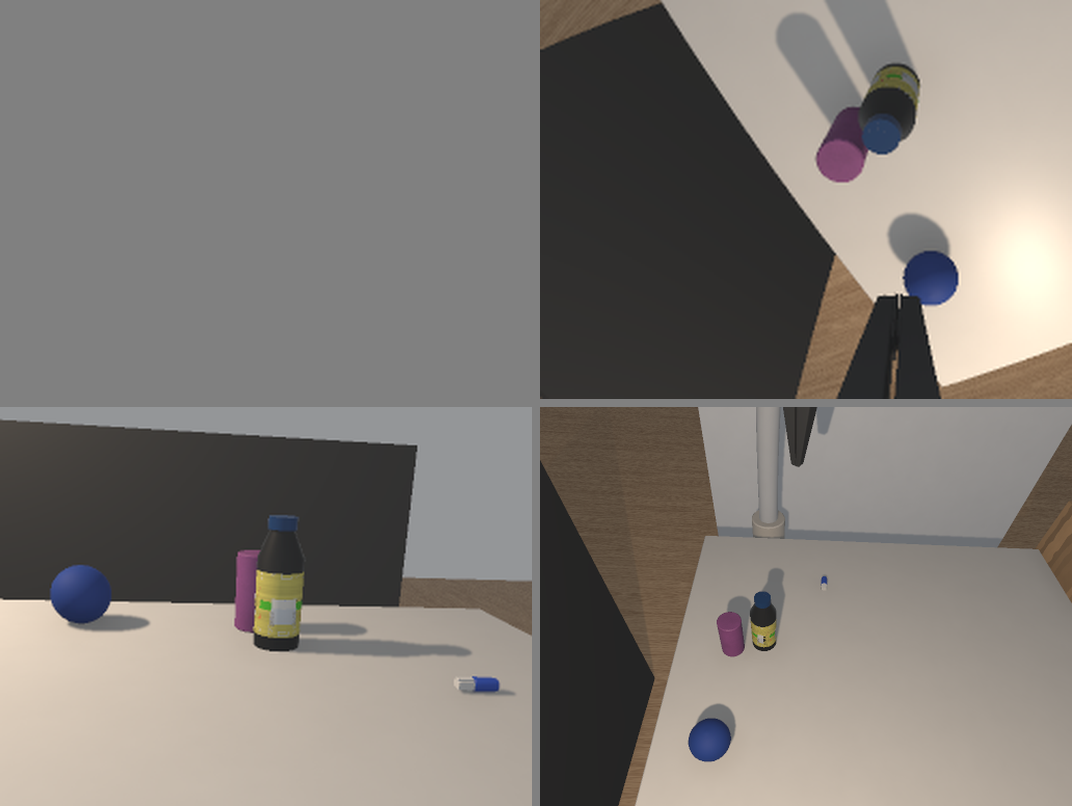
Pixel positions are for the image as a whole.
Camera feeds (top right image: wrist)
[request] pixel x=875, y=93 or pixel x=725, y=264 nearer to camera
Answer in a sentence.
[reply] Pixel x=875, y=93 is the nearer one.
[request] the ball at pixel x=931, y=277 or the cylinder at pixel x=843, y=148 nearer to camera
Answer in a sentence.
[reply] The cylinder is the nearer one.
[request] the bottle at pixel x=890, y=107 or pixel x=974, y=247 nearer to camera
Answer in a sentence.
[reply] The bottle at pixel x=890, y=107 is the nearer one.
[request] pixel x=1012, y=311 or pixel x=1045, y=103 nearer to camera
Answer in a sentence.
[reply] Pixel x=1045, y=103 is the nearer one.
[request] pixel x=680, y=295 or pixel x=993, y=234 nearer to camera
Answer in a sentence.
[reply] Pixel x=993, y=234 is the nearer one.
[request] For the log: distance between the ball at pixel x=931, y=277 and the cylinder at pixel x=843, y=148? Answer in a sentence.
[reply] I get 19 cm.
